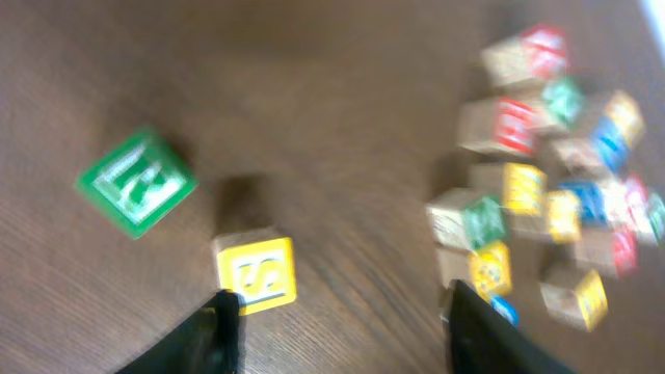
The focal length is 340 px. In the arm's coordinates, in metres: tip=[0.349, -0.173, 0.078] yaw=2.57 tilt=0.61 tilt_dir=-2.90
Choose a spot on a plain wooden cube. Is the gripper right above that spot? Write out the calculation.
Plain wooden cube: pixel (572, 286)
Going straight down, the gripper lands at: (270, 258)
Gap right in the image ≈ 0.243 m
Gap up in the image ≈ -0.046 m
Image right, in the arm's axes = (cos(yaw), sin(yaw)) = (cos(2.57), sin(2.57)) = (-0.841, 0.541)
Image up, in the arm's axes = (-sin(yaw), cos(yaw)) = (-0.541, -0.841)
Move = gap right · image right + gap up · image up = 0.243 · (-0.841, 0.541) + (-0.046) · (-0.541, -0.841) = (-0.179, 0.170) m
New position = tip + move = (0.349, -0.173) + (-0.179, 0.170) = (0.170, -0.003) m
Length of the move = √((-0.179)² + 0.170²) = 0.247 m
Lined up (within 0.02 m)? 0.247 ≥ 0.02, so no
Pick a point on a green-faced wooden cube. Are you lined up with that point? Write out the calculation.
Green-faced wooden cube: pixel (139, 181)
Going straight down, the gripper lands at: (270, 258)
Gap right in the image ≈ -0.050 m
Gap up in the image ≈ 0.034 m
Image right, in the arm's axes = (cos(yaw), sin(yaw)) = (cos(2.57), sin(2.57)) = (-0.841, 0.541)
Image up, in the arm's axes = (-sin(yaw), cos(yaw)) = (-0.541, -0.841)
Move = gap right · image right + gap up · image up = -0.050 · (-0.841, 0.541) + 0.034 · (-0.541, -0.841) = (0.024, -0.056) m
New position = tip + move = (0.349, -0.173) + (0.024, -0.056) = (0.373, -0.229) m
Length of the move = √(0.024² + (-0.056)²) = 0.061 m
Lined up (within 0.02 m)? 0.061 ≥ 0.02, so no
